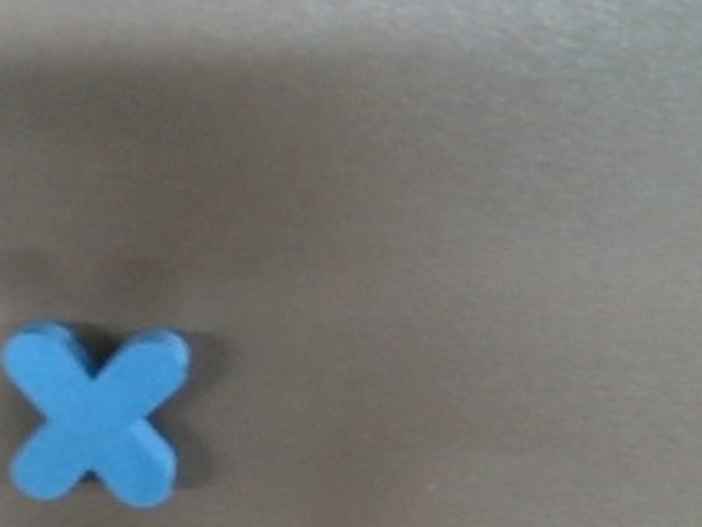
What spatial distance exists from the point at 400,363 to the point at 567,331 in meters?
0.023

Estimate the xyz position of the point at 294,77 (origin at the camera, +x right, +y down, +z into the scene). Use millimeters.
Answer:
(-8, -23, 125)

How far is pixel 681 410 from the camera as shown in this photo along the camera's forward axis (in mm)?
138

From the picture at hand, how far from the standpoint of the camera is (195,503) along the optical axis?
134 mm

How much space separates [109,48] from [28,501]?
6.5 cm

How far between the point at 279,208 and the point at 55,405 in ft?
0.130

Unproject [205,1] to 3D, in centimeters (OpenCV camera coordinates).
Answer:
(-1.8, -3.3, 12.2)

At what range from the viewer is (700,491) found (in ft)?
0.461

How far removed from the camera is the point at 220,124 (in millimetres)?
125

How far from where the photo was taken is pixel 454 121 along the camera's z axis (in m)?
0.128

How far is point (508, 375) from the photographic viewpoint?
0.135 m

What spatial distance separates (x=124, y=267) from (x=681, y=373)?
0.253 feet

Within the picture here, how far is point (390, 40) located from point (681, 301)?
0.052m

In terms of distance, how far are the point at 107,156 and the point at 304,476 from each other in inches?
2.06

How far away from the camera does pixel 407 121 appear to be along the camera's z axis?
0.417ft

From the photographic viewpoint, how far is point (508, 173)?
130 mm

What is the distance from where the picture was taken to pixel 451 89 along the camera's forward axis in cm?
12.7

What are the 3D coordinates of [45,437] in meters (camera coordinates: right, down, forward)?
(-0.041, 0.023, 0.123)
